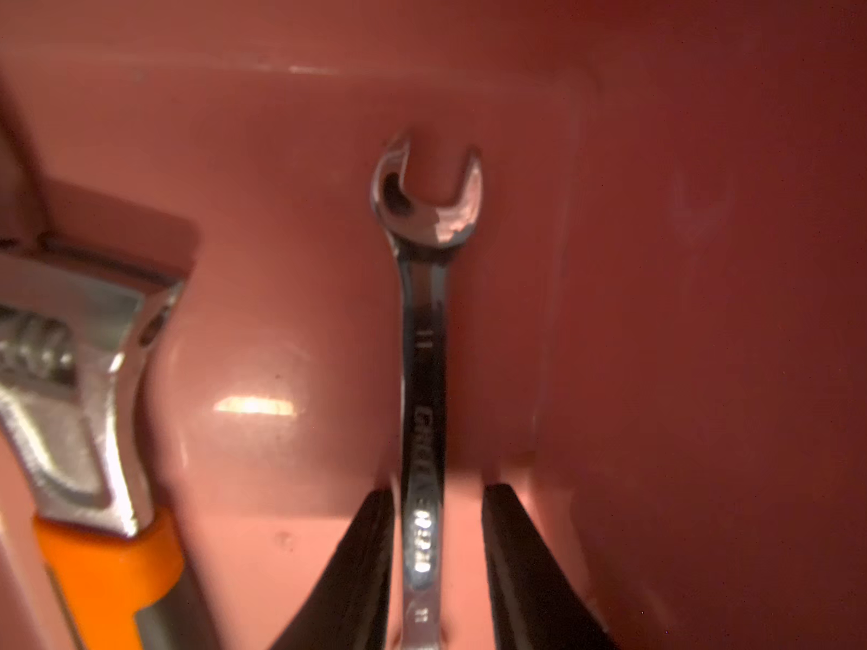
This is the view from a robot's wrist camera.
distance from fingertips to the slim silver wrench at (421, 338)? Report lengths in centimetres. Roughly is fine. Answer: Looks like 5 centimetres.
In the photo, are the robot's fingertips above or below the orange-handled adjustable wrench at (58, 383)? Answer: In the photo, the robot's fingertips are below the orange-handled adjustable wrench at (58, 383).
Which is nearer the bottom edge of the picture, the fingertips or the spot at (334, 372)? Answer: The fingertips are nearer the bottom of the picture than the spot at (334, 372).
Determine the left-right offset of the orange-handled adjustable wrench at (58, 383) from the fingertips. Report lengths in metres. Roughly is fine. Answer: 0.07 metres left, more or less.
